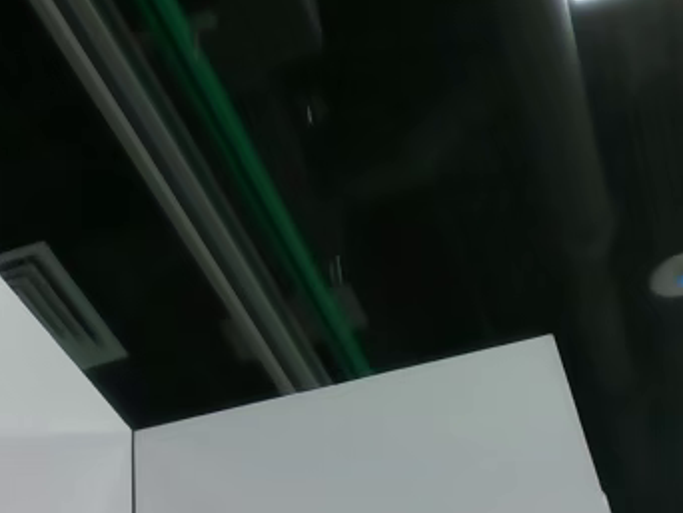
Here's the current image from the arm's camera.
[request] What's the depth of the surface at (x=444, y=210) in this frame, in metres? Return JSON.
[reply] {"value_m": 3.28}
[request] Depth of the surface at (x=522, y=304) from the viewer, in metres? Return JSON.
[reply] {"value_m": 3.63}
[request] How far is the surface at (x=112, y=298) located from the surface at (x=444, y=210), in metres? Return JSON.
[reply] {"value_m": 0.92}
[request] What is the direct line distance between the surface at (x=608, y=440) and the surface at (x=522, y=304), in metres? Return JSON.
[reply] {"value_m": 0.86}
[request] Depth to the surface at (x=608, y=440), please. [metres] Return JSON.
[reply] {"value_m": 4.23}
[request] How far into the scene is the surface at (x=602, y=312), counting from the camera, in metres? Return JSON.
[reply] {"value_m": 3.71}
